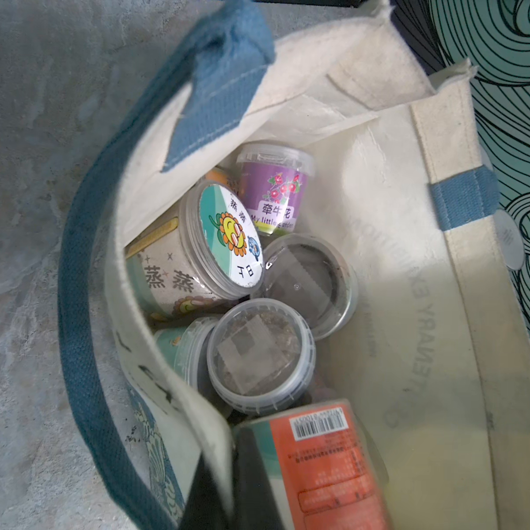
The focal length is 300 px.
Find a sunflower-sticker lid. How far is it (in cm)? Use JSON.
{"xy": [230, 232], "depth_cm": 22.0}
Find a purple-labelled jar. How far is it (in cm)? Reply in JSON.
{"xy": [277, 170], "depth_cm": 24.5}
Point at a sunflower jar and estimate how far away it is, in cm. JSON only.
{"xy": [194, 263], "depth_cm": 20.8}
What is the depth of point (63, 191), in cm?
27.6
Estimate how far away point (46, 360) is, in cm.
24.5
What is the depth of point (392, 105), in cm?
19.0
